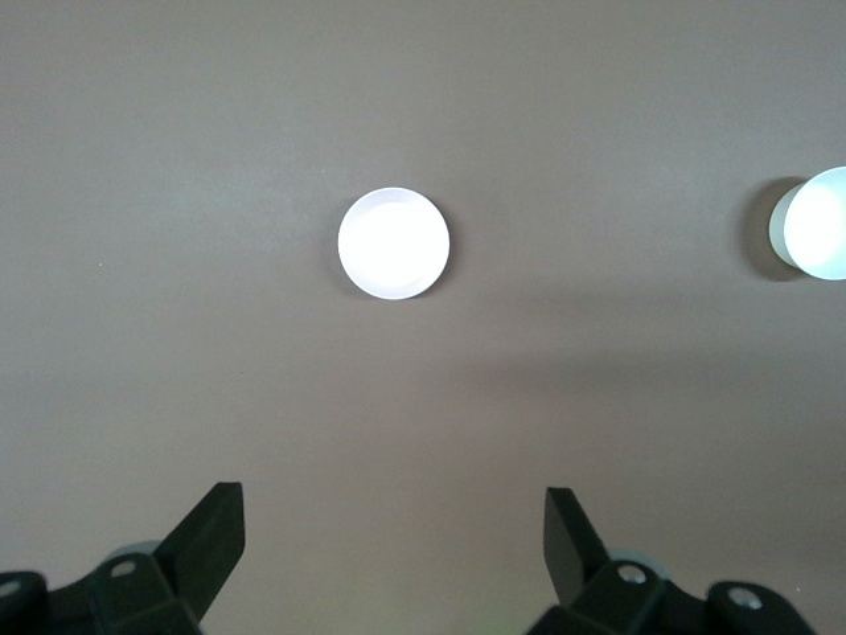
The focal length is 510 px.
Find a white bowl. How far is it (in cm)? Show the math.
Position in the image: (817, 225)
Opposite edges: (806, 181), (806, 274)
Size in pixels = 274 - 181 = 93 px
Physical size: about 9.9 cm
Depth = focal length * physical size / size in pixels = 510 * 9.9 / 93 = 54.3 cm
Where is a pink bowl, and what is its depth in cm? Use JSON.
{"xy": [393, 245], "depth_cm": 58.6}
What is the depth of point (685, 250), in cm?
59.3
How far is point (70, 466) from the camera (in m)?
0.65
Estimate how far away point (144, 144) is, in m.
0.58
